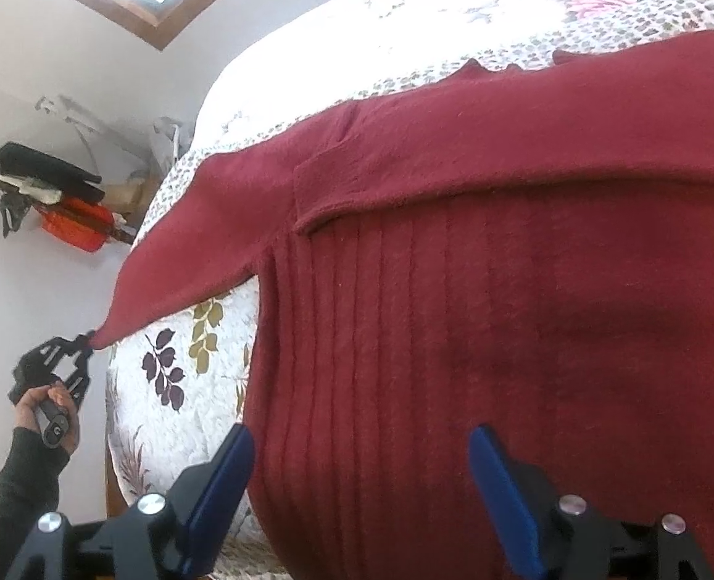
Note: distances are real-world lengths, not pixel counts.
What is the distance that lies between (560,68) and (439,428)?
0.281 metres

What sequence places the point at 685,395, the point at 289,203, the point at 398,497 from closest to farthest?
1. the point at 685,395
2. the point at 398,497
3. the point at 289,203

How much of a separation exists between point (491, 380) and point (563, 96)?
194 mm

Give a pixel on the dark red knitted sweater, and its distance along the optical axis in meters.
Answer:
(515, 363), 0.166 meters

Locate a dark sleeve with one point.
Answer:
(15, 486)

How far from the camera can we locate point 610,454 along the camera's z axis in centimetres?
13.0

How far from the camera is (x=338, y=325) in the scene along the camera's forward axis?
0.829 ft

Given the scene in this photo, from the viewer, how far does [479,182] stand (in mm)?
202

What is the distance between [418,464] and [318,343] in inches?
4.46

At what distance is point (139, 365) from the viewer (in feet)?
1.234

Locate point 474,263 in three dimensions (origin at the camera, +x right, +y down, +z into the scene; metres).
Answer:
(0.062, -0.015, 0.193)

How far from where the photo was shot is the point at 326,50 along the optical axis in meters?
0.854

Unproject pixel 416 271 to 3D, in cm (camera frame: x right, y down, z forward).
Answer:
(3.4, -1.1, 21.7)

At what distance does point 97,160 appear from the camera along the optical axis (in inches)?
79.30

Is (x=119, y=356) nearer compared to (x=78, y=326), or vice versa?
(x=119, y=356)

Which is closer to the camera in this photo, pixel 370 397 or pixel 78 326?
pixel 370 397

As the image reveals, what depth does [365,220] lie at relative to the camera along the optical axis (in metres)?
0.260

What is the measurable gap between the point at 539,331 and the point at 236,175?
31.4 cm

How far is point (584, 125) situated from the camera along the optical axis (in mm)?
184
